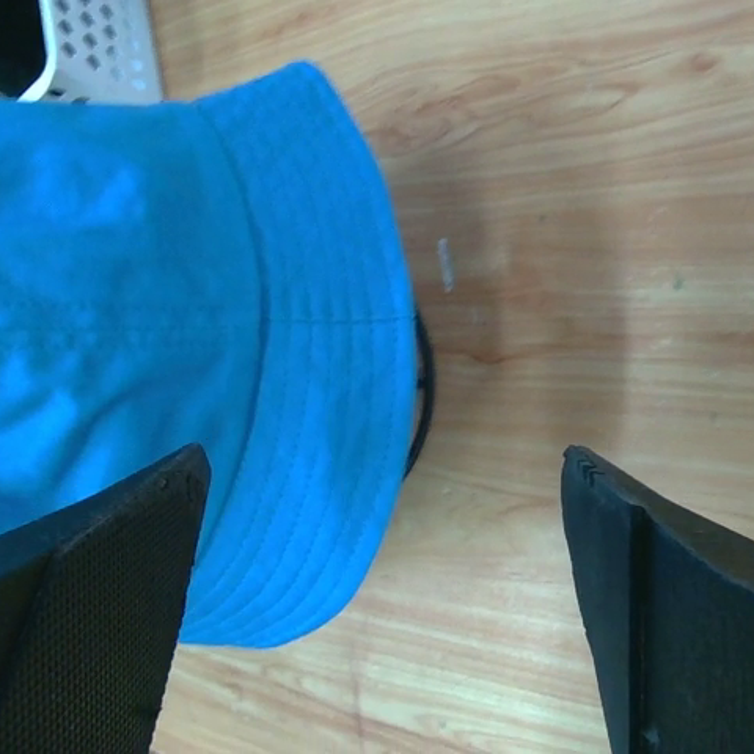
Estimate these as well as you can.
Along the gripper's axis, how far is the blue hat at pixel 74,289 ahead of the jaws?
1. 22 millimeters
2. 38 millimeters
2

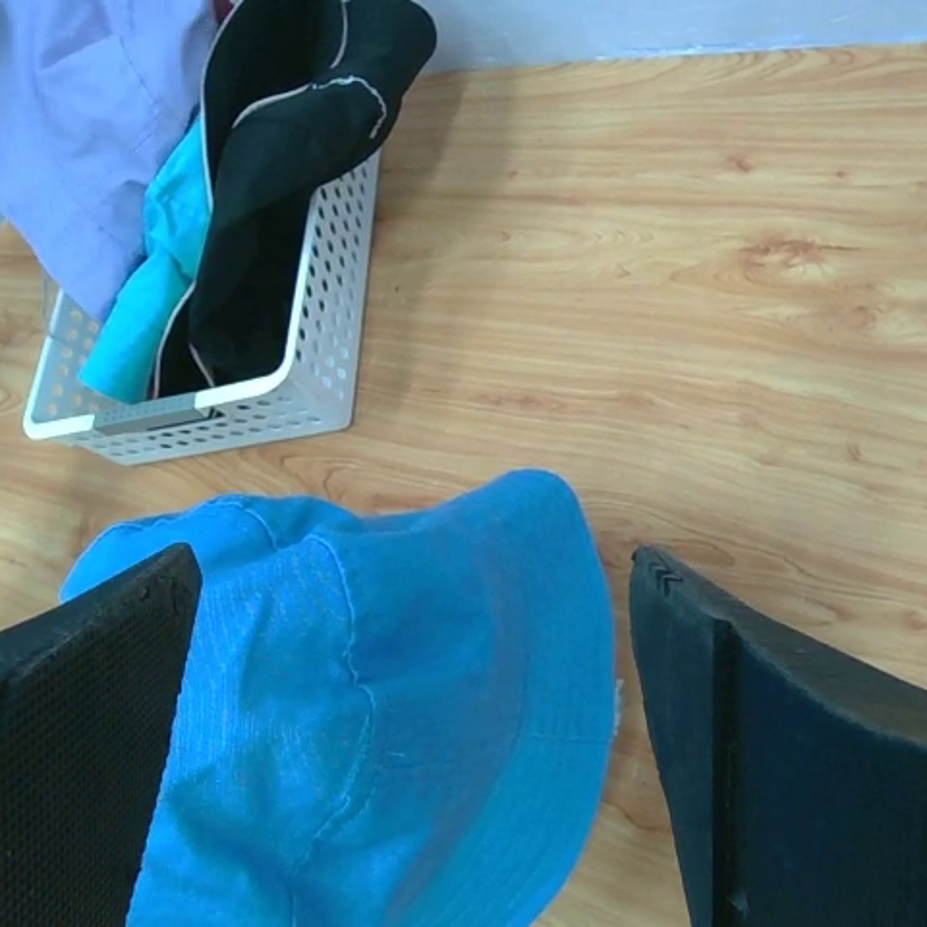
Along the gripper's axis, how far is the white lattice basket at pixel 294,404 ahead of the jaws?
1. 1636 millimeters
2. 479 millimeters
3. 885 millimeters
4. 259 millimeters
4

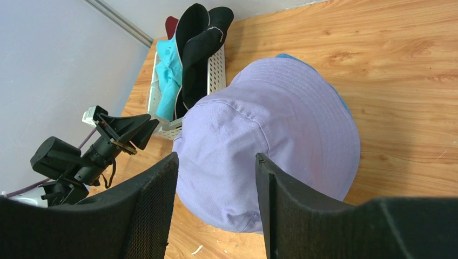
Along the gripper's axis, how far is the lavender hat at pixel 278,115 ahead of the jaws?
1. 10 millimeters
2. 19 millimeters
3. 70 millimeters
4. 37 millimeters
3

